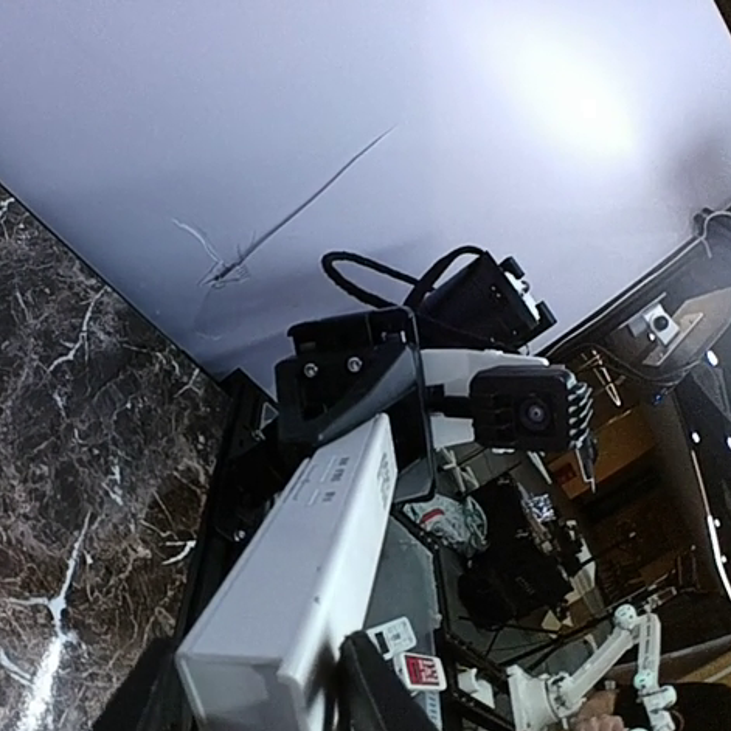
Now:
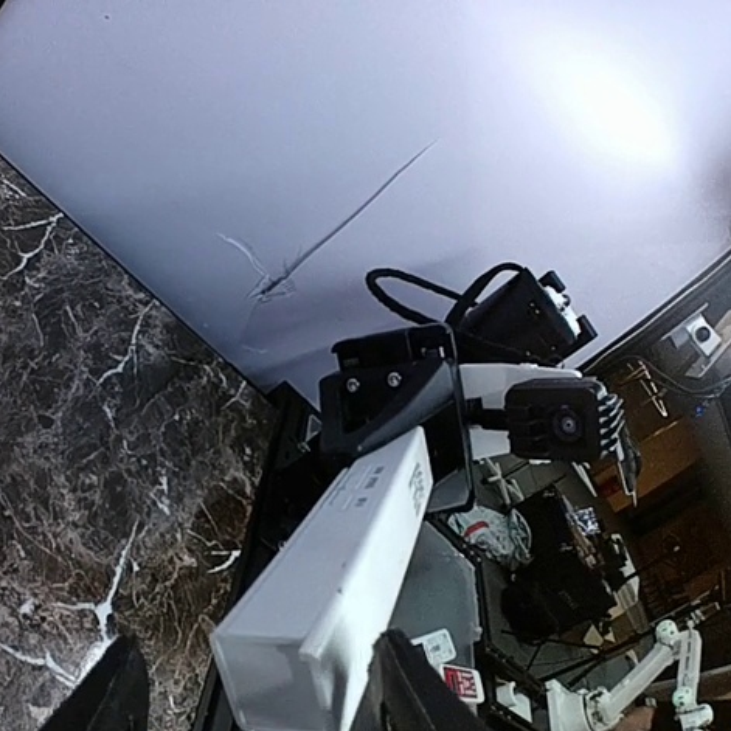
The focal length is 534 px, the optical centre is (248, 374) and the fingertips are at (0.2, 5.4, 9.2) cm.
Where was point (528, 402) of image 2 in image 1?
[494, 390]
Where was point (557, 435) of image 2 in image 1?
[524, 423]
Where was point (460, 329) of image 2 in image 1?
[420, 314]
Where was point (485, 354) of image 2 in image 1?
[446, 340]
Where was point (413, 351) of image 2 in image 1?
[373, 335]
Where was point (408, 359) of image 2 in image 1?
[369, 343]
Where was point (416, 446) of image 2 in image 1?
[382, 435]
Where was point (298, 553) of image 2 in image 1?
[264, 553]
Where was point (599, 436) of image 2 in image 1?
[568, 426]
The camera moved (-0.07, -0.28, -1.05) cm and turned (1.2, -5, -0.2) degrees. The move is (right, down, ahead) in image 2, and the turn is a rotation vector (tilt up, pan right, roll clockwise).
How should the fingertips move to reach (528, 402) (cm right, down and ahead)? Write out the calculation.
In image 1: (494, 390)
Lens distortion: too large to triangulate
Depth by eye ≈ 21.8 cm
Right of the camera ≈ 12.7 cm
Down from the camera ≈ 1.3 cm
From the fingertips = (right, down, depth) − fingertips = (12.7, 1.3, 21.8) − (0.2, 5.4, 9.2) = (12.5, -4.1, 12.6) cm
Between the fingers? no
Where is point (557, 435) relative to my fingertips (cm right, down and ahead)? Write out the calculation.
In image 1: (524, 423)
Lens distortion: too large to triangulate
Depth by eye ≈ 20.9 cm
Right of the camera ≈ 13.8 cm
Down from the camera ≈ 2.7 cm
From the fingertips = (right, down, depth) − fingertips = (13.8, 2.7, 20.9) − (0.2, 5.4, 9.2) = (13.6, -2.7, 11.7) cm
Between the fingers? no
